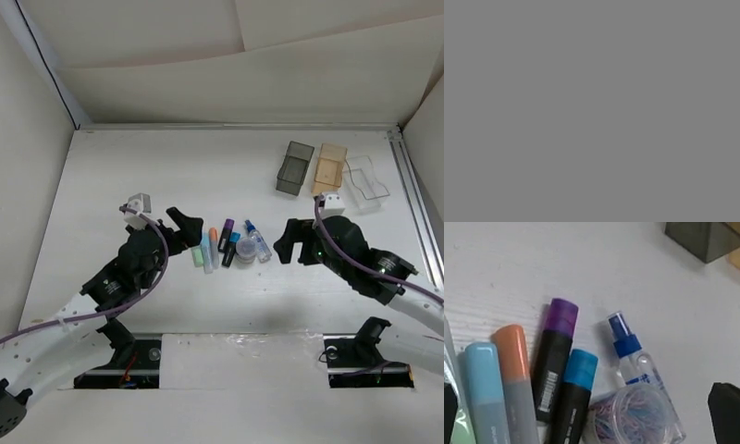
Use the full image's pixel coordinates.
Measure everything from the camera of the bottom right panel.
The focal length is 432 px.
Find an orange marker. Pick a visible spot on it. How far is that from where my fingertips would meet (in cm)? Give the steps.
Where the fingertips would meet: at (580, 391), depth ≈ 14.9 cm
Orange marker: at (514, 393), depth ≈ 32.3 cm
Forward = object depth - fingertip depth = 32.3 - 14.9 = 17.4 cm
Right of the fingertips ≈ -5.6 cm
Down from the fingertips ≈ 2.1 cm
Total distance = √(forward² + right² + down²) = √(17.4² + (-5.6)² + 2.1²) = 18.4 cm
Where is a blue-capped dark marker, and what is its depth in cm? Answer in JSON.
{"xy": [569, 417], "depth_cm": 34.7}
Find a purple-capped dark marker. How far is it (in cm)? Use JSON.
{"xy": [553, 355], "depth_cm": 35.4}
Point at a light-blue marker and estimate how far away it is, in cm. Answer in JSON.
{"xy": [490, 426], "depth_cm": 30.7}
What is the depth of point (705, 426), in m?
0.45
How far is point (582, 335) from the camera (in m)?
0.40
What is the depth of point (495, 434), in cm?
30.7
